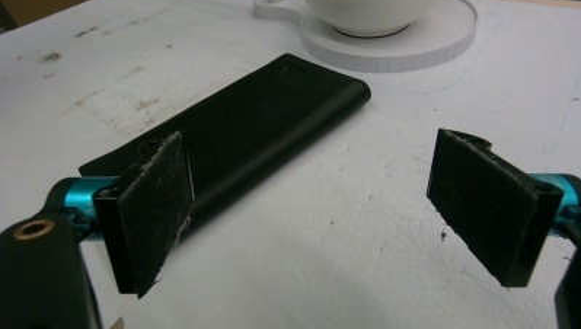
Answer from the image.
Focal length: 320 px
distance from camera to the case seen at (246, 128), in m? 0.215
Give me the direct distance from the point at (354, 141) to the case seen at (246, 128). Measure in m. 0.074
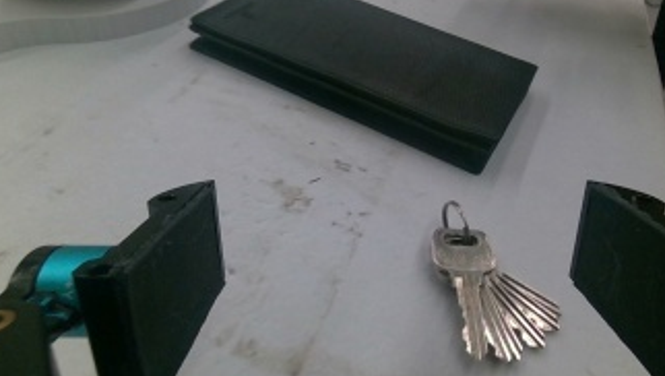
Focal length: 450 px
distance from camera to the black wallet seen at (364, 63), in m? 0.247
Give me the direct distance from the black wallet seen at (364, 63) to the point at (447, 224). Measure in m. 0.104
